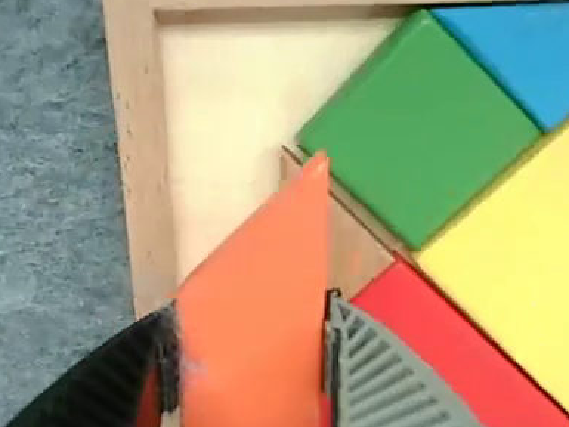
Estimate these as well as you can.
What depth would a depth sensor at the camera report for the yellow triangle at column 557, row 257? 5.9 inches
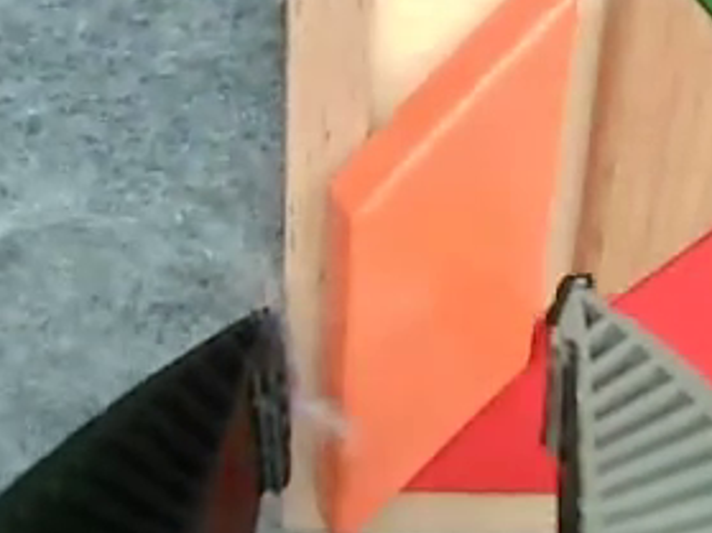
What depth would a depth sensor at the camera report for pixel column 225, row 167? 5.6 inches
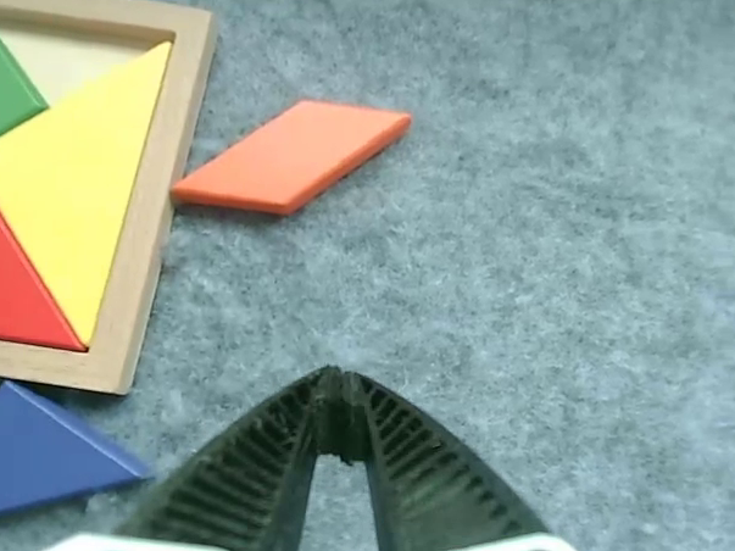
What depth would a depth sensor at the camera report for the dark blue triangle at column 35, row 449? 5.7 inches
